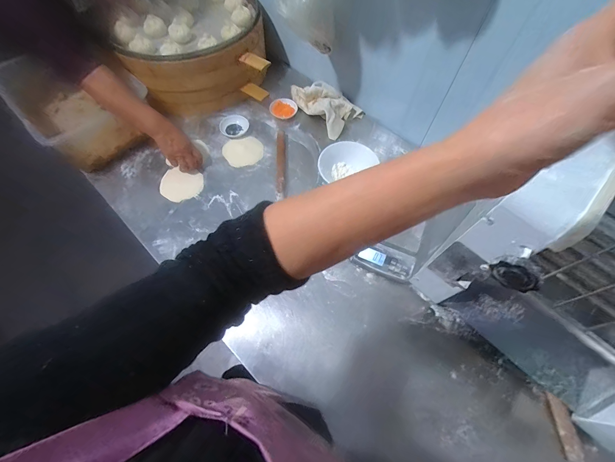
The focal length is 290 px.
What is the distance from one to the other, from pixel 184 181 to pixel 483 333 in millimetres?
881

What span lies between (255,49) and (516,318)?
1.127 meters

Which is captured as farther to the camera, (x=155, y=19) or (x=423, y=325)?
(x=155, y=19)

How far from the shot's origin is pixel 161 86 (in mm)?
941

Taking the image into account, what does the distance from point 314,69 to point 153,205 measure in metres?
0.892

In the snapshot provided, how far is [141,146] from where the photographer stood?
0.930 m

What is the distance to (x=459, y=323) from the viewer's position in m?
0.692

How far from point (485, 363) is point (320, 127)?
83.3cm

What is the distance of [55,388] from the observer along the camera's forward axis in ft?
0.604

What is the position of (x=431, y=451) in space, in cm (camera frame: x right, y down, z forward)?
(24.7, 43.7, 57.1)

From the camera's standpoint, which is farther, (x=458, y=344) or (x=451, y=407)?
(x=458, y=344)

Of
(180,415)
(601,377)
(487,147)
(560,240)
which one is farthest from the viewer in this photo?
(601,377)

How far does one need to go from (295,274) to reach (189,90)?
3.145 feet

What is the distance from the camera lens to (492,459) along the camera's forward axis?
564 mm

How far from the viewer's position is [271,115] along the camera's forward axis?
102.7 centimetres

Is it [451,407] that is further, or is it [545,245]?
[451,407]

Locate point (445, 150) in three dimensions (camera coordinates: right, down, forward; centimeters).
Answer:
(8.7, -5.1, 18.1)

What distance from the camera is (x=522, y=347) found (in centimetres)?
61.2

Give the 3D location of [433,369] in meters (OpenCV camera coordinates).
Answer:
(0.279, 0.306, 0.636)

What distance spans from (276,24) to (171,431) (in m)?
1.276

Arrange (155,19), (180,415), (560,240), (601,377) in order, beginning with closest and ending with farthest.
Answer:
(180,415) < (560,240) < (601,377) < (155,19)

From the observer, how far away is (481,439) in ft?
1.882

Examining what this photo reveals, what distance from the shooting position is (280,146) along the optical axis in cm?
94.4
